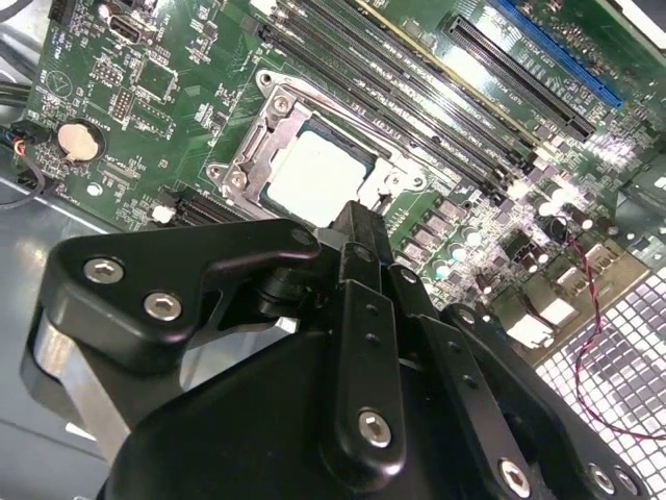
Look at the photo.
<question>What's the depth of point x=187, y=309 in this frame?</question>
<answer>2.8 inches</answer>
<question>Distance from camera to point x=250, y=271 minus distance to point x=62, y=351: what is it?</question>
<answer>1.1 inches</answer>
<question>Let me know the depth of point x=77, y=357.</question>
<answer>2.7 inches</answer>
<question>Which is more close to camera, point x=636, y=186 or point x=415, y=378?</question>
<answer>point x=415, y=378</answer>
